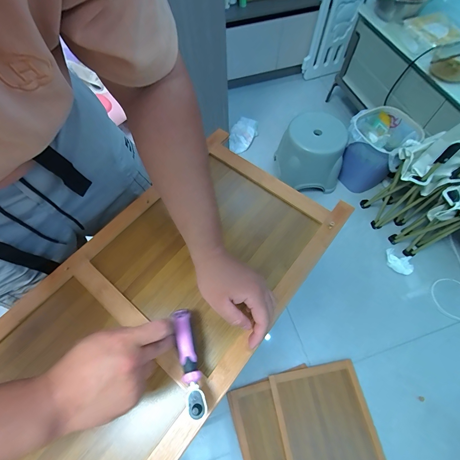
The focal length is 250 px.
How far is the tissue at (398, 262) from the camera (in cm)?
108.0
